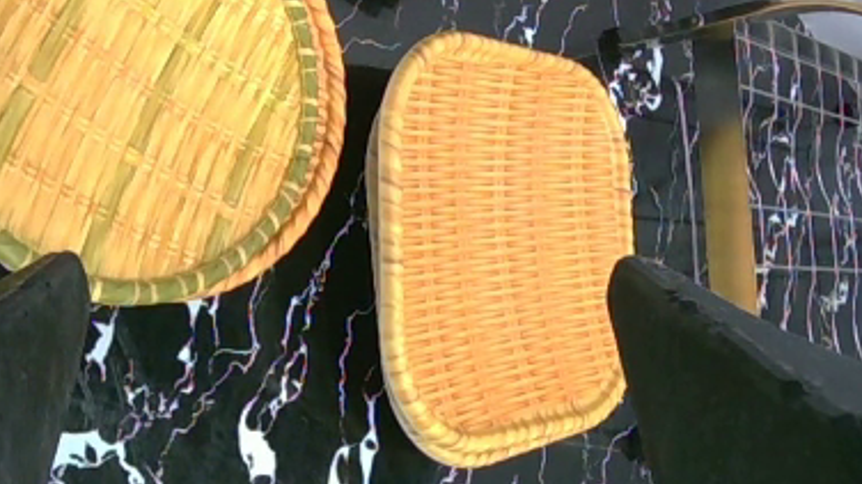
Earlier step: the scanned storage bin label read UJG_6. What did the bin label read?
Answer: UJG_6
Suppose you drive the end effector forward by 7 cm. Would you still come up short of the round woven plate at x=99, y=53?
Answer: Yes
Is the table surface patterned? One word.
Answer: Yes
The rounded-square woven plate at x=500, y=248 closer than 60 cm to the fingertips?
Answer: Yes
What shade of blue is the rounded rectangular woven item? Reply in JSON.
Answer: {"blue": false, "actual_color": "yellow-orange"}
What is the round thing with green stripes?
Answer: A woven basket or tray
